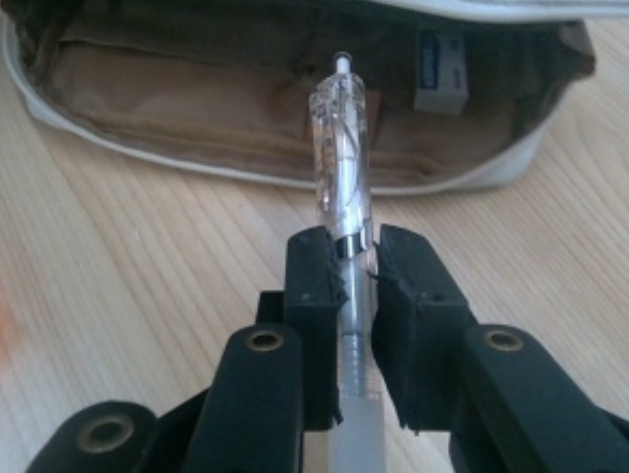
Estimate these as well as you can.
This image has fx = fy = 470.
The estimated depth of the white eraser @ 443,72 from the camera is 18 cm.
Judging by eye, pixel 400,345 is 8 cm from the camera.
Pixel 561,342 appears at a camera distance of 15 cm.
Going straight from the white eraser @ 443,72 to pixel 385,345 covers 13 cm.
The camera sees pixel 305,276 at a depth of 8 cm.
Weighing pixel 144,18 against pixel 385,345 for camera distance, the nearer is pixel 385,345.
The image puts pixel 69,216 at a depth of 18 cm.
